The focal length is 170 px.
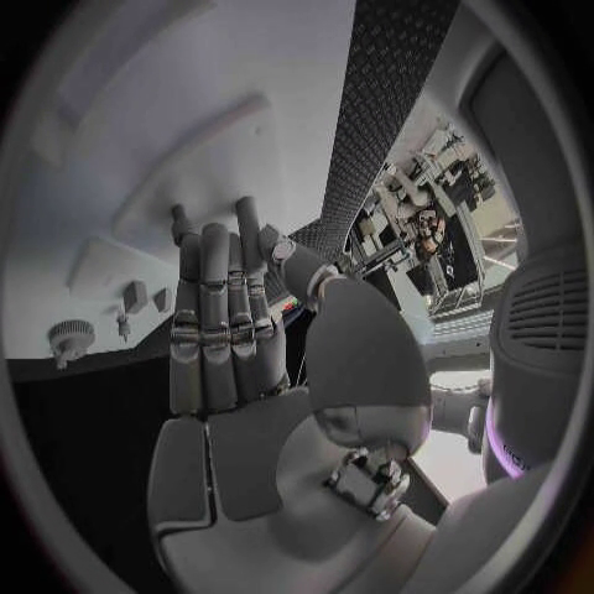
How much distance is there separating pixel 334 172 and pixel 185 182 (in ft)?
0.463

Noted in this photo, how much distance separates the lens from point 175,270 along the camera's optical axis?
0.140 m

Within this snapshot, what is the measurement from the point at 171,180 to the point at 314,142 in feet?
0.321

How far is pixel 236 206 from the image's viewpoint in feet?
0.373

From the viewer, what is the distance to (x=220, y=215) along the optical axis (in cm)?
11.4

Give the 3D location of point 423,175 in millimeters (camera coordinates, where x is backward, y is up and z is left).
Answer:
(-1435, 1181, -1598)

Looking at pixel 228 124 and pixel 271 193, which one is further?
pixel 271 193

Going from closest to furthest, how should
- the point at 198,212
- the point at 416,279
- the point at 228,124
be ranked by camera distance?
the point at 228,124, the point at 198,212, the point at 416,279

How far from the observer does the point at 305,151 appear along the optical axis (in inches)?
4.18

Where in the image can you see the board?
[104, 269]

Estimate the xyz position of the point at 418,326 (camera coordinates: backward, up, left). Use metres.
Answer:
(-2.694, -0.468, -2.489)

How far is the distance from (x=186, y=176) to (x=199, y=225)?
0.042 metres

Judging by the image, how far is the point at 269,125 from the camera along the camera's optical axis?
0.247 feet

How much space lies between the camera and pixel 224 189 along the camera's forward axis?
0.096m

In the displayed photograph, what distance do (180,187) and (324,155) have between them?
0.361ft

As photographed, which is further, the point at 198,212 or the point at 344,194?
the point at 344,194

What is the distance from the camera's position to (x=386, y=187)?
1778mm

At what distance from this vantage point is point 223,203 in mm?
105
